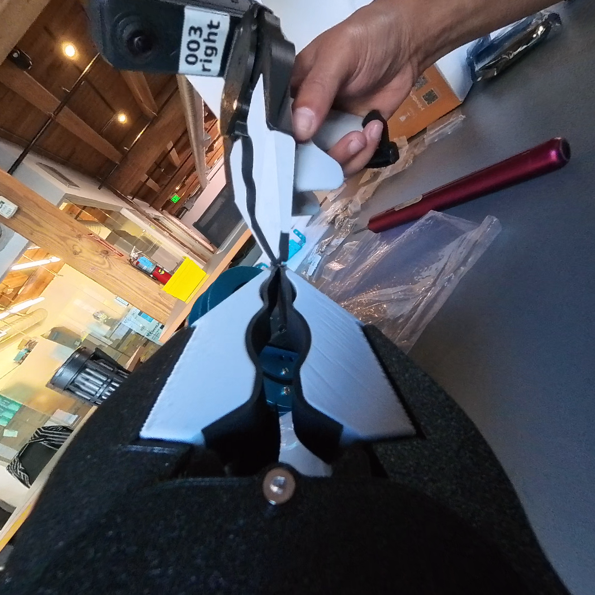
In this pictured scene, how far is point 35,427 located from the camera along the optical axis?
3.880 meters

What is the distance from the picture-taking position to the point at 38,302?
370.4 cm

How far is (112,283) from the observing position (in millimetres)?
2404

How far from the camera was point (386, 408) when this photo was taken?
71mm

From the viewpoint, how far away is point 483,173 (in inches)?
8.92

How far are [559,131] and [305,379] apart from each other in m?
0.271

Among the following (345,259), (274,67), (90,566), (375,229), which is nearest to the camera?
(90,566)

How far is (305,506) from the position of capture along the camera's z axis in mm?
49

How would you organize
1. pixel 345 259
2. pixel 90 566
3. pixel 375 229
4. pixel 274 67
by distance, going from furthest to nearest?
pixel 345 259, pixel 375 229, pixel 274 67, pixel 90 566

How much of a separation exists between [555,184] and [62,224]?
2901mm

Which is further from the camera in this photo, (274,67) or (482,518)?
(274,67)

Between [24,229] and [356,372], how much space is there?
118.15 inches

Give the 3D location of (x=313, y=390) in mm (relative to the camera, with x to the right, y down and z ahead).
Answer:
(4, 24, 74)

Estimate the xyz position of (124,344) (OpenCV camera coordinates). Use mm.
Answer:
(-2476, 674, 4023)

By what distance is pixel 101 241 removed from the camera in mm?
2445

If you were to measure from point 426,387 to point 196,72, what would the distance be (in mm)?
245

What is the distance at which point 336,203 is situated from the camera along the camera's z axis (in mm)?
511

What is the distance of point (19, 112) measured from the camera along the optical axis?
338.5 cm

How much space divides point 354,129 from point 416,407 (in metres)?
0.213

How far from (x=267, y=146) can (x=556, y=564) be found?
0.198 metres

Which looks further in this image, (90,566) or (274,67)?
(274,67)

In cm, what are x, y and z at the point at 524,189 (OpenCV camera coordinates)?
(15.6, -7.5, 20.9)

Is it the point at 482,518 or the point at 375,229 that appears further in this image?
the point at 375,229
